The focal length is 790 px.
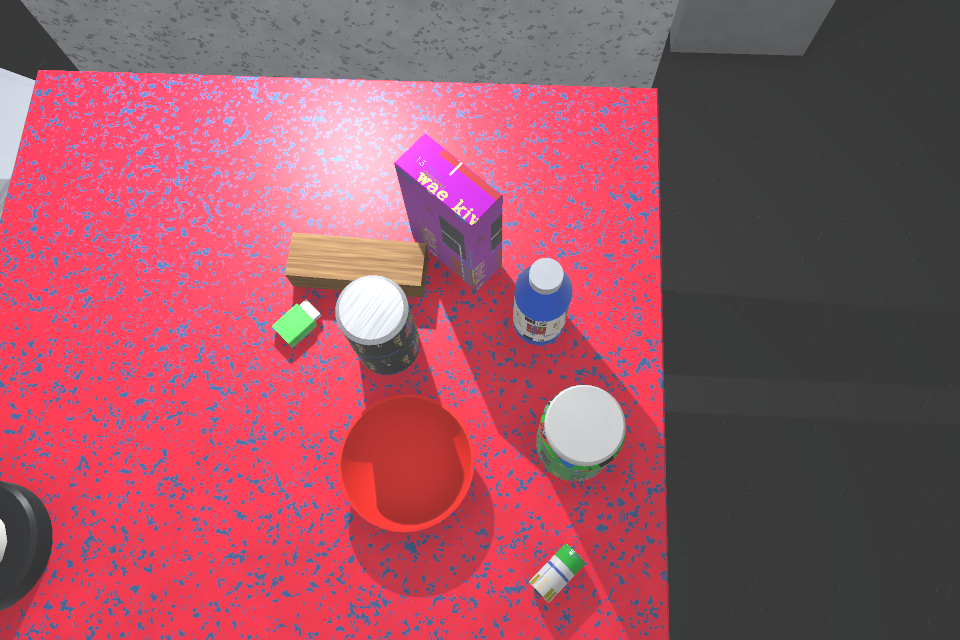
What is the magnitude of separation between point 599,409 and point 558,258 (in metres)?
0.220

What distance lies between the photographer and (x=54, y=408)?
32.03 inches

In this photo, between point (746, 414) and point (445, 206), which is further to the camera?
point (746, 414)

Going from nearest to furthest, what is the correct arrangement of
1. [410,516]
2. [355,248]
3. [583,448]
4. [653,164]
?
[583,448], [410,516], [355,248], [653,164]

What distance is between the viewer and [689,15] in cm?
181.4

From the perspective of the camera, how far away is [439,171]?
70.0 centimetres

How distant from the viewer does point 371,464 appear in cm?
78.4

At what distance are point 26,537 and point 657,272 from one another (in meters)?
0.671

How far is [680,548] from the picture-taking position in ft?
5.237

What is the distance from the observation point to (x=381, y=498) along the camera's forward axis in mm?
771

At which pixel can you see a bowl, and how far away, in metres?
[406,463], 0.785 metres

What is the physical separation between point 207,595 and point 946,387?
1560 mm

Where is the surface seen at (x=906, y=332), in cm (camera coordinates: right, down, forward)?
(92.5, 2.7, 172.1)

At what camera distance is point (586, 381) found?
81.0 centimetres

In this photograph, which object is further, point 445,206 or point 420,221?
point 420,221

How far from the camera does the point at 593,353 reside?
0.819 meters

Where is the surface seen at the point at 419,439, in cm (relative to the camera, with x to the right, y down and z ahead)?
(-6.0, 11.9, 79.2)

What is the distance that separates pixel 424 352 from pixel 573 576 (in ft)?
0.868

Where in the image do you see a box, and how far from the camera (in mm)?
[452,211], 689 mm
